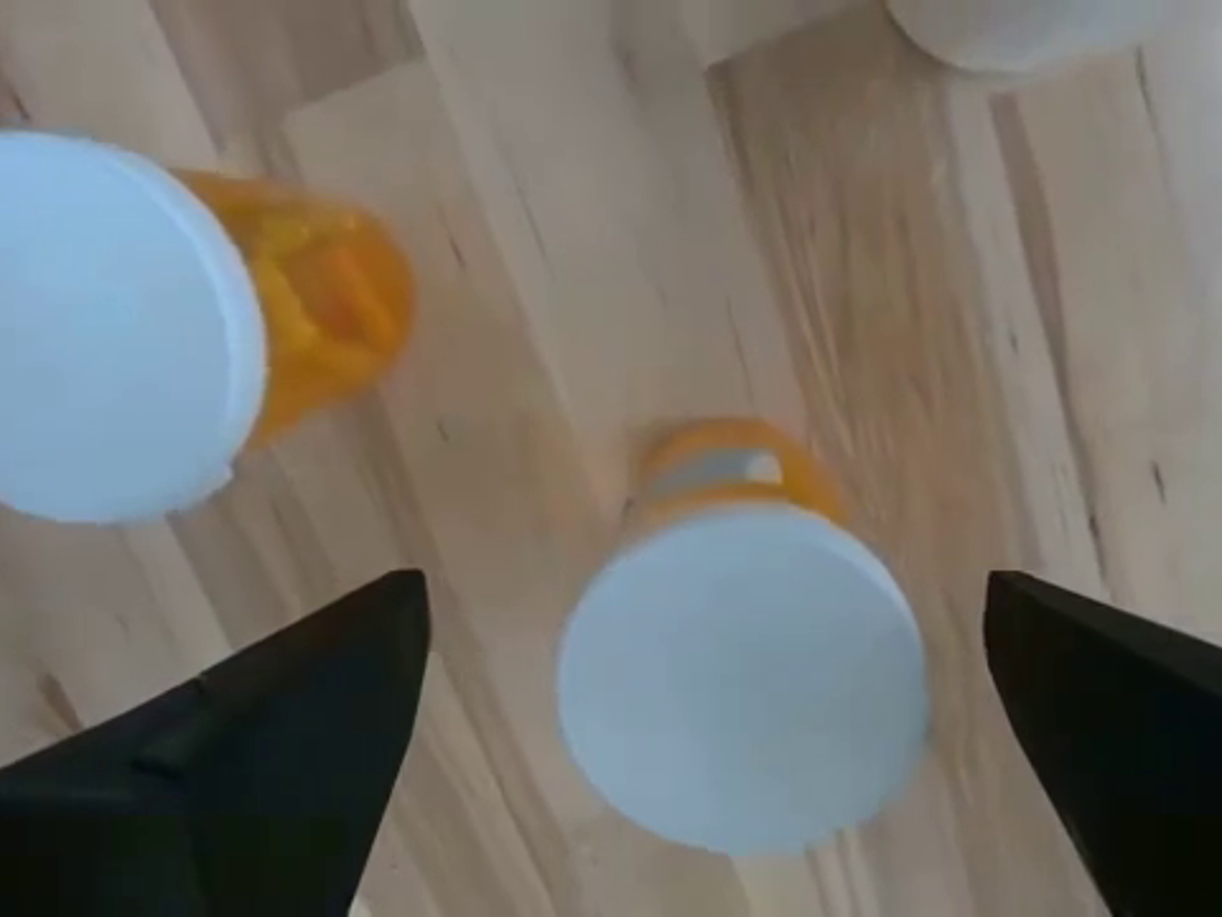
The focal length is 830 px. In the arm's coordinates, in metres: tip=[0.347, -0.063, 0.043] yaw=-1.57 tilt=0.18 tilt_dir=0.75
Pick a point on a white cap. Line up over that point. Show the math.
White cap: pixel (62, 322)
Spot straight below the gripper: (716, 601)
Error right in the image ≈ -0.072 m
Error up in the image ≈ 0.037 m
Image right, in the arm's axes = (cos(yaw), sin(yaw)) = (cos(-1.57), sin(-1.57)) = (0.001, -1.000)
Image up, in the arm's axes = (-sin(yaw), cos(yaw)) = (1.000, 0.001)
Move = error right × image right + error up × image up = -0.072 × (0.001, -1.000) + 0.037 × (1.000, 0.001) = (0.037, 0.072) m
Target = tip + move = (0.347, -0.063) + (0.037, 0.072) = (0.384, 0.009) m
Length of the move = √(0.037² + 0.072²) = 0.081 m
Lined up before the move (within 0.02 m)? 0.081 ≥ 0.02, so no
